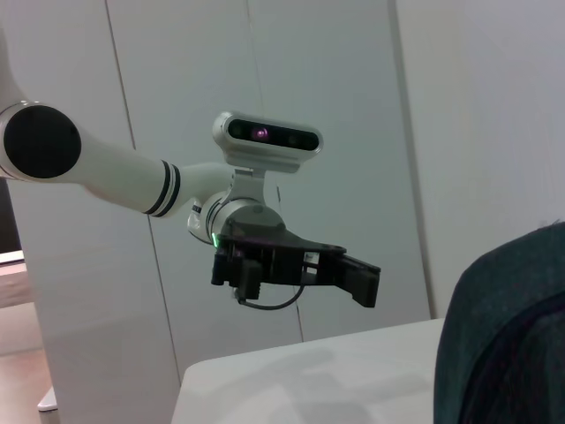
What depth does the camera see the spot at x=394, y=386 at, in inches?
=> 23 inches.
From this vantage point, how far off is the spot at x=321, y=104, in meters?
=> 1.43 meters.
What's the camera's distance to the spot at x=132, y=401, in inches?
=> 61 inches.
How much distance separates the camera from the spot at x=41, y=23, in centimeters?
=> 141 centimeters.
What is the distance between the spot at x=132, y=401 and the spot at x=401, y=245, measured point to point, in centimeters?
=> 88 centimeters.
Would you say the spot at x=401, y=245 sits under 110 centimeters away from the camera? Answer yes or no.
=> No.
